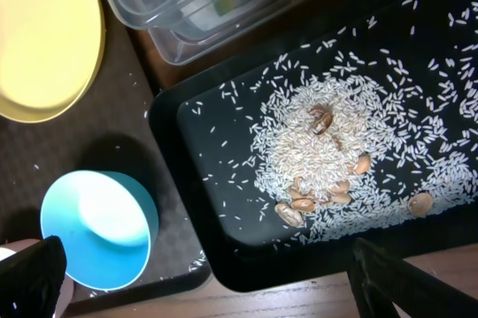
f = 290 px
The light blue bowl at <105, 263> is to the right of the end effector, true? no
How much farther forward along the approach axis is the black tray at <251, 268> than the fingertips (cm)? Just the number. 13.5
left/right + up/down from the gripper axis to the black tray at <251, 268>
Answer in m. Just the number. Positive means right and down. (0.046, 0.140)
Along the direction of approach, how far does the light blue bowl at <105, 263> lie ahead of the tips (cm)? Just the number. 15.8
